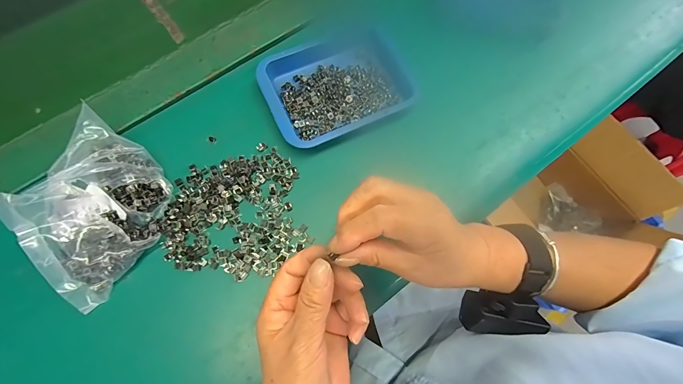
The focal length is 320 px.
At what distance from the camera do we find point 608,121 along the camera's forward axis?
88.2cm

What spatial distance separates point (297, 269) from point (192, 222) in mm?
142

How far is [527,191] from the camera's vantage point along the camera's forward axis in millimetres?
1140

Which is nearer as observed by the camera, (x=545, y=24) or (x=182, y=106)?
(x=182, y=106)

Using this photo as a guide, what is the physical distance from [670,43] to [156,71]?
614 mm

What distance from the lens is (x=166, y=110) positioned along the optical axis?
350 millimetres

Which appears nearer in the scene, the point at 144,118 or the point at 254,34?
the point at 144,118

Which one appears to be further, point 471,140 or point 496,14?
point 496,14

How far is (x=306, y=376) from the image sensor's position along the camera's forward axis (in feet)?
0.665

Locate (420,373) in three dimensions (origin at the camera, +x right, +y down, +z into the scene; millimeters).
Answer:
(77, 175, 310)

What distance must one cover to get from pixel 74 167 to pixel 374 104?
286mm

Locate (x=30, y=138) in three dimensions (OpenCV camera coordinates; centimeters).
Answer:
(-33.2, -5.7, 34.2)

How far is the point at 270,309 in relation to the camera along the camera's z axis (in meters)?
0.226

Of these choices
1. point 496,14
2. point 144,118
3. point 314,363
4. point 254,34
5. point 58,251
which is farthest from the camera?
point 496,14

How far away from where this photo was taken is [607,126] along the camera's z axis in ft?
2.923

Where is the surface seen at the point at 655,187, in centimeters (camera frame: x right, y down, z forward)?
(85.9, -1.3, 87.6)

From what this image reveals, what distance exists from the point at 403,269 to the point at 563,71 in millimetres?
341

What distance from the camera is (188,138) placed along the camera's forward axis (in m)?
0.342

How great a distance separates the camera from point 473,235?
25.2 cm

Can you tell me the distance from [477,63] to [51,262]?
49.5 centimetres

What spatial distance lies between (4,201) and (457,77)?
0.457m

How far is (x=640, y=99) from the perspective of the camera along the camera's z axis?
826mm

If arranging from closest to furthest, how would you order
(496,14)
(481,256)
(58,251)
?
(481,256) → (58,251) → (496,14)
